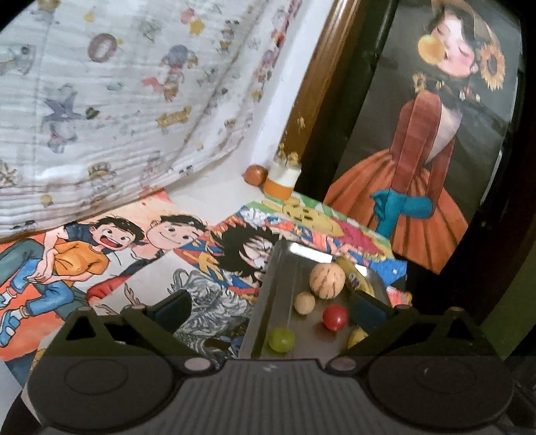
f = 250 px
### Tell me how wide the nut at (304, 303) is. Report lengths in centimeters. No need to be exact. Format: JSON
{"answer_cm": 3}

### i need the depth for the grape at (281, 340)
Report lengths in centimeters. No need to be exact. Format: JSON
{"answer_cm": 23}

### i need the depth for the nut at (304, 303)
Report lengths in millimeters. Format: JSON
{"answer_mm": 296}

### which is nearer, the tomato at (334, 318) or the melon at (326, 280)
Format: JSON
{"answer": "tomato"}

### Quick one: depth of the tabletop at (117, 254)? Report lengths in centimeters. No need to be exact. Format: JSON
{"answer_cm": 27}

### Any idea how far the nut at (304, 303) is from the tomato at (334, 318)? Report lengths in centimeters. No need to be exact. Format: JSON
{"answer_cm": 4}

